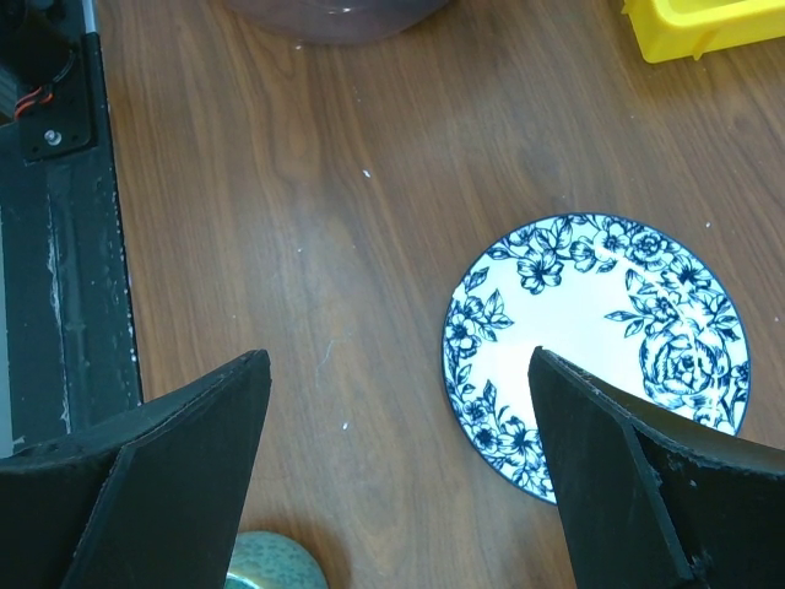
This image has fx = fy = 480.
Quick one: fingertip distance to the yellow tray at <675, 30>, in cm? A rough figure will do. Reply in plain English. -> Right now, the yellow tray at <675, 30> is 37 cm from the gripper tips.
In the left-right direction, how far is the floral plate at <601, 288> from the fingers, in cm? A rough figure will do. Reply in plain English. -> The sideways correction needed to align the end effector with the floral plate at <601, 288> is 15 cm right.
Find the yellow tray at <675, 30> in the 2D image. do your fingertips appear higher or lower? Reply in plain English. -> The fingertips are lower in the 2D image.
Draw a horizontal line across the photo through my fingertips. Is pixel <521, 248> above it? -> Yes.
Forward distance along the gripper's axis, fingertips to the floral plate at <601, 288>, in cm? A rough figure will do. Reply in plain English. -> In the gripper's forward direction, the gap from the tips to the floral plate at <601, 288> measures 16 cm.
